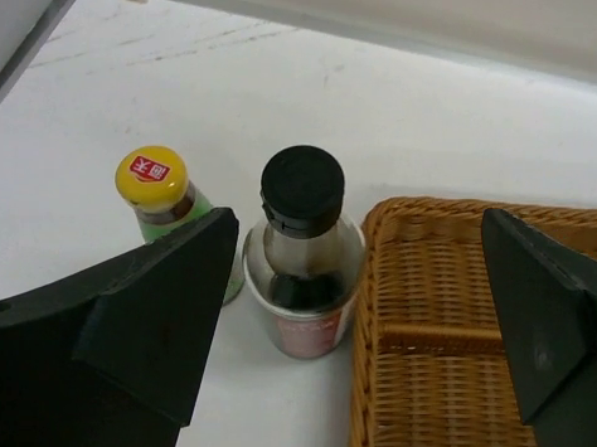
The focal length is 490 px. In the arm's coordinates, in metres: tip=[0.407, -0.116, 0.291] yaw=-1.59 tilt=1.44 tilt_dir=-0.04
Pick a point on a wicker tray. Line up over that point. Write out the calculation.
Wicker tray: pixel (433, 394)
Where the gripper would land: (326, 326)
Error right in the picture ~ 0.092 m
Error up in the picture ~ -0.015 m
Picture right, in the arm's axes = (cos(yaw), sin(yaw)) = (cos(-1.59), sin(-1.59)) = (-0.019, -1.000)
Picture up, in the arm's axes = (-sin(yaw), cos(yaw)) = (1.000, -0.019)
Move = error right * picture right + error up * picture up = 0.092 * (-0.019, -1.000) + (-0.015) * (1.000, -0.019) = (-0.017, -0.092) m
Target = tip + move = (0.407, -0.116) + (-0.017, -0.092) = (0.390, -0.208) m
Length of the move = sqrt((-0.017)**2 + (-0.092)**2) = 0.094 m
Lined up before the move (within 0.02 m)? 0.094 >= 0.02, so no
